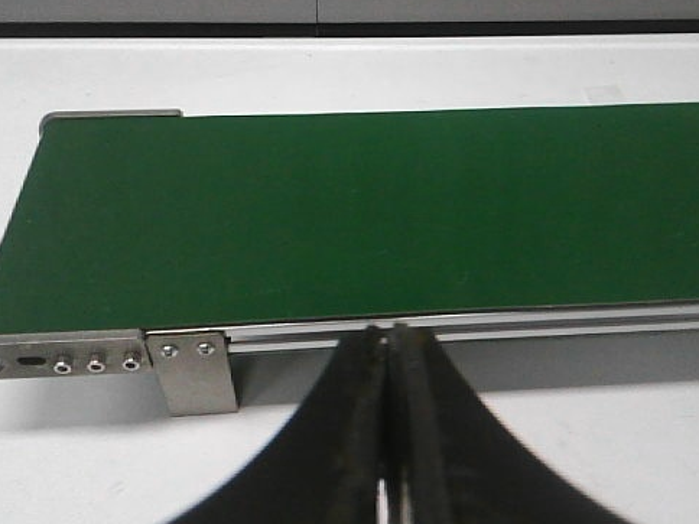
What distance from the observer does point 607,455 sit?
35.3 cm

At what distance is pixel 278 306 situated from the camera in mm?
325

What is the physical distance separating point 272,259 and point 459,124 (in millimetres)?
145

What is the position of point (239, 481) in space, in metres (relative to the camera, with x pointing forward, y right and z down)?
(0.075, -0.011, 0.022)

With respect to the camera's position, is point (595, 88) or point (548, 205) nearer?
point (548, 205)

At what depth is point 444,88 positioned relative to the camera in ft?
1.796

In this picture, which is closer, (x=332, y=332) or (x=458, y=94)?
(x=332, y=332)

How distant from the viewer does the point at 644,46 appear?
1.917 ft

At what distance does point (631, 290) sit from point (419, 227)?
106 millimetres

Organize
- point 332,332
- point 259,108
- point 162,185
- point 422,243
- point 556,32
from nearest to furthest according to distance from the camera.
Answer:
point 332,332 → point 422,243 → point 162,185 → point 259,108 → point 556,32

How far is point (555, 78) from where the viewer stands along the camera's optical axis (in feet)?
1.820

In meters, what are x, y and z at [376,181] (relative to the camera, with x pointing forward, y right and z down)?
(0.379, 0.014, -0.044)

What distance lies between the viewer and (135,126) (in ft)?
1.338

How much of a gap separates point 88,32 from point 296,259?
1.180ft

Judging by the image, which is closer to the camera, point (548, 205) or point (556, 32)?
point (548, 205)

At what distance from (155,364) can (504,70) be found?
0.376 m

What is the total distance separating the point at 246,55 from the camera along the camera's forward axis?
573 mm

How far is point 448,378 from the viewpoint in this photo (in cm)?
9.8

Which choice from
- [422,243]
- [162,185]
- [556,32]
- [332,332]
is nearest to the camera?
[332,332]

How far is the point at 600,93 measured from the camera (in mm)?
544

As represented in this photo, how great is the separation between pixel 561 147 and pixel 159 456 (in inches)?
10.54

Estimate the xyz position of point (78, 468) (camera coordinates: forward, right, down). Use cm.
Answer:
(35.0, -12.7, 9.6)

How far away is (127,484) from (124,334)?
3.08 inches
